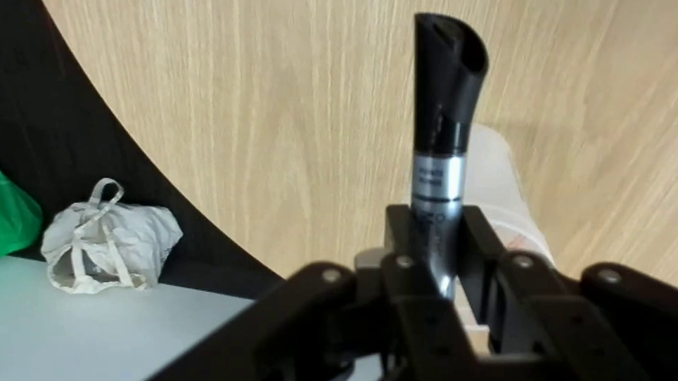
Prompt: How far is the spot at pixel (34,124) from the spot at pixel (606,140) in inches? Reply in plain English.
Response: It's about 59 in.

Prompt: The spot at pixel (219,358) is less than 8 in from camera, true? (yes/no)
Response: yes

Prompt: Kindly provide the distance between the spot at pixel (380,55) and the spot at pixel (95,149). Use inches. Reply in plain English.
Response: My estimate is 53 in.

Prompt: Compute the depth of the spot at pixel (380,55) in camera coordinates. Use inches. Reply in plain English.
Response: The camera is 13 in from the spot at pixel (380,55).

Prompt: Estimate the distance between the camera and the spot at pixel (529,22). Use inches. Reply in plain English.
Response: About 12 in.

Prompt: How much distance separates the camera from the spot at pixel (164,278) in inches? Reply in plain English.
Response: Roughly 65 in.

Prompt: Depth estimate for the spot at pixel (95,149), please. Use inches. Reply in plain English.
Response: That's 58 in.

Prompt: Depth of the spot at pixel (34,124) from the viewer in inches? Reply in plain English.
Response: The depth is 56 in.

